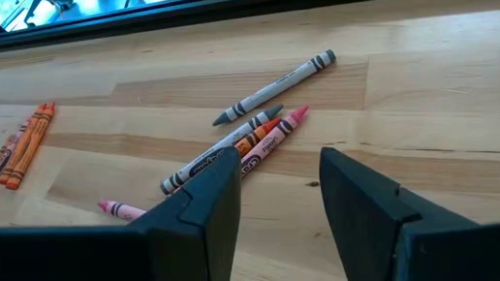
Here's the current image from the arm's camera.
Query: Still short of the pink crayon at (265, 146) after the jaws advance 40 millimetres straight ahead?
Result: Yes.
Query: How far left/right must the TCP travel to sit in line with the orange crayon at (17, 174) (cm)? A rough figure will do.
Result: Left: 21 centimetres.
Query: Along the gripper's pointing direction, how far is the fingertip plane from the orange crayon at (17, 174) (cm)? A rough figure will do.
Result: 13 centimetres.
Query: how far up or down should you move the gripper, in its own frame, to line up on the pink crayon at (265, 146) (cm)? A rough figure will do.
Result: Down: 3 centimetres.
